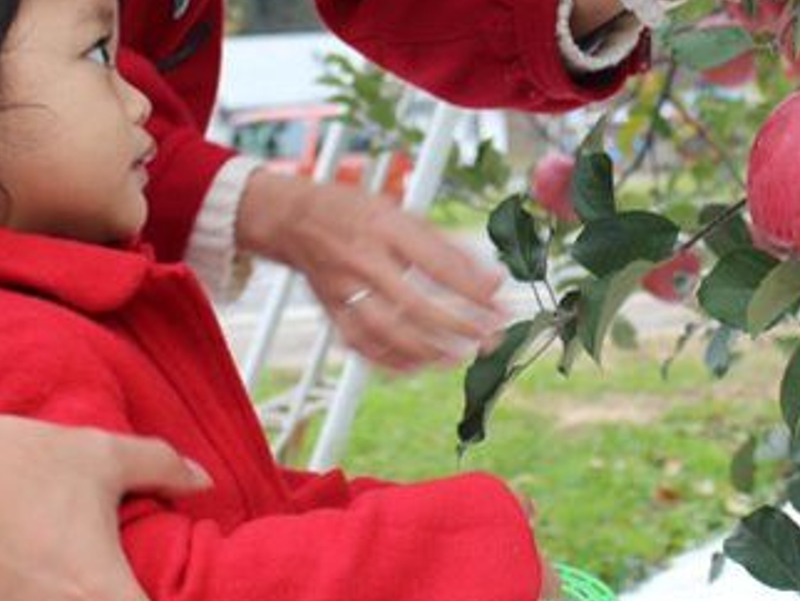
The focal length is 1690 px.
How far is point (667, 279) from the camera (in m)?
1.41
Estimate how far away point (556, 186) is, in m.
2.04
